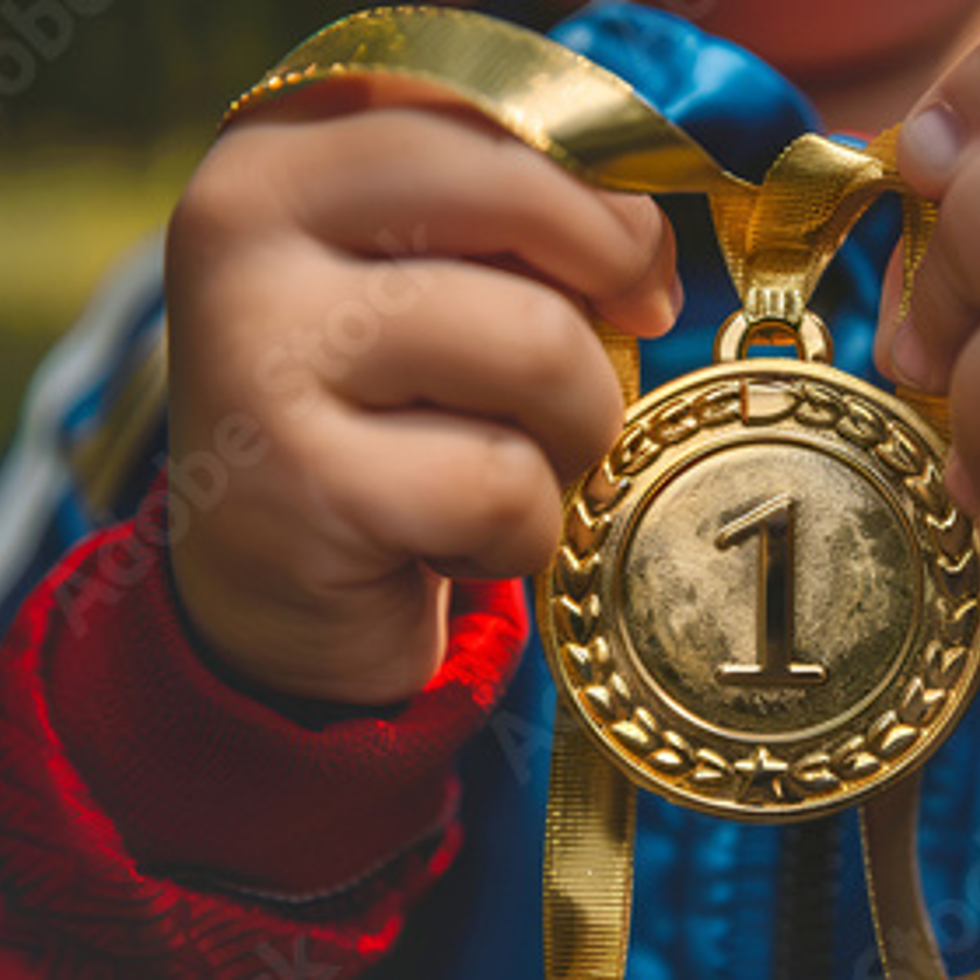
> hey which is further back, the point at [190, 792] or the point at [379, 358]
point at [190, 792]
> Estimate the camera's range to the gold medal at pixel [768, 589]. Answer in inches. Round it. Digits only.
9
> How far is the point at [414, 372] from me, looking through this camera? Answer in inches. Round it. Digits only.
9
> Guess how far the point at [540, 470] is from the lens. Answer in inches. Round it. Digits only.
9
